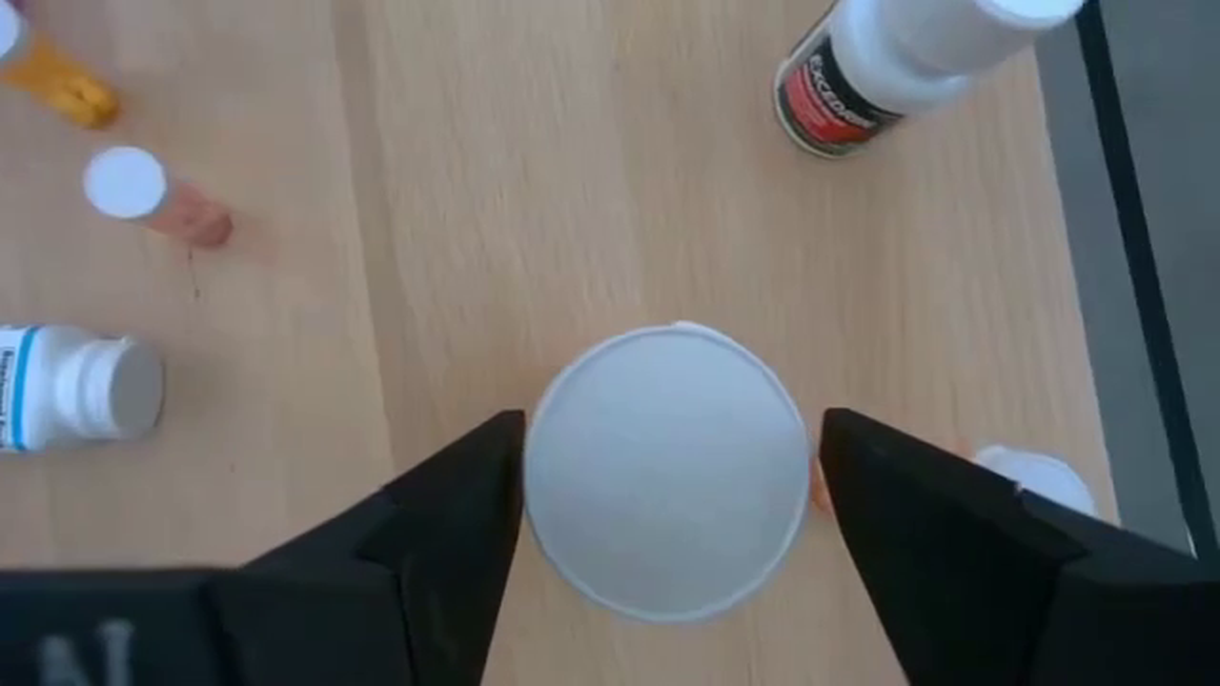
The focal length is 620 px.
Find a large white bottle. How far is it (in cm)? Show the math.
Pixel: (82, 382)
Opposite edges: (81, 330), (81, 444)
Size in pixels = 444 - 330 = 114 px
True size ≈ 4.6 cm
Depth = focal length · true size / size in pixels = 620 · 4.6 / 114 = 25.0 cm
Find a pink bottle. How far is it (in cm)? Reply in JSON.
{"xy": [134, 191], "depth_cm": 21.8}
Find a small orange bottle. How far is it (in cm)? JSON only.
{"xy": [40, 69], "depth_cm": 23.1}
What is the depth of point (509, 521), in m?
0.102
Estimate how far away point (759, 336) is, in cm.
16.8
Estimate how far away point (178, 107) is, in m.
0.279
